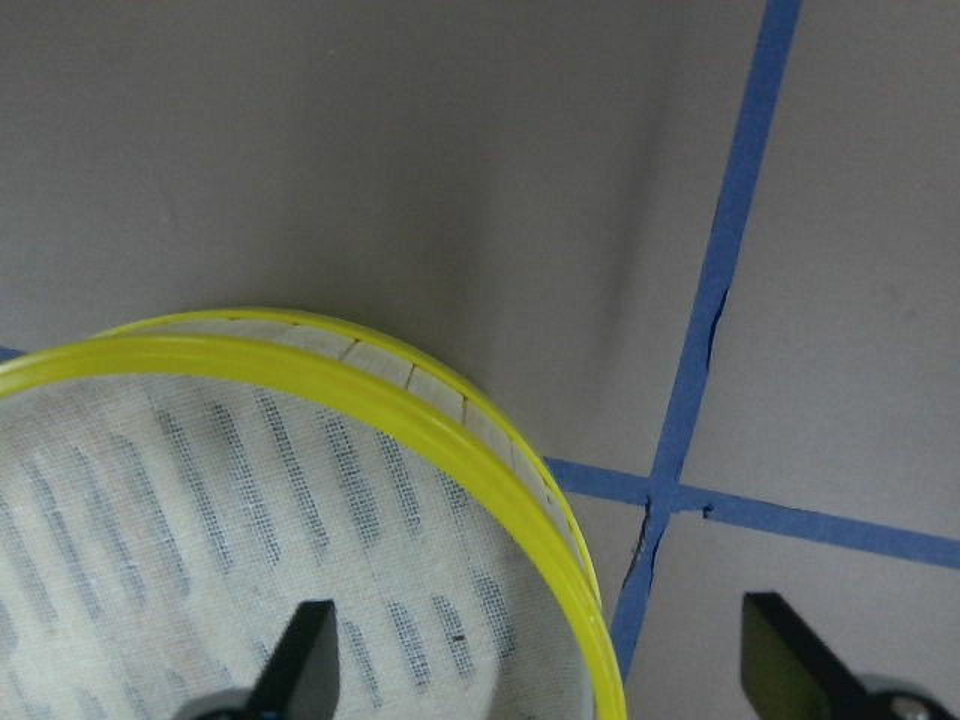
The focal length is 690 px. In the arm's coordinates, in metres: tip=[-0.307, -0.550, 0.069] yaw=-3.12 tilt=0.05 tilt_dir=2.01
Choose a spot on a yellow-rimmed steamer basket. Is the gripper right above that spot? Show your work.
Yellow-rimmed steamer basket: pixel (215, 468)
Going straight down, the gripper lands at: (524, 551)
Offset right in the picture ~ -0.085 m
Offset up in the picture ~ 0.026 m
Picture right, in the arm's axes = (cos(yaw), sin(yaw)) = (cos(-3.12), sin(-3.12)) = (-1.000, -0.022)
Picture up, in the arm's axes = (-sin(yaw), cos(yaw)) = (0.022, -1.000)
Move = offset right * picture right + offset up * picture up = -0.085 * (-1.000, -0.022) + 0.026 * (0.022, -1.000) = (0.086, -0.024) m
Target = tip + move = (-0.307, -0.550) + (0.086, -0.024) = (-0.221, -0.574) m
Length of the move = sqrt(0.086**2 + (-0.024)**2) = 0.089 m
Lined up (within 0.02 m)? 0.089 >= 0.02, so no
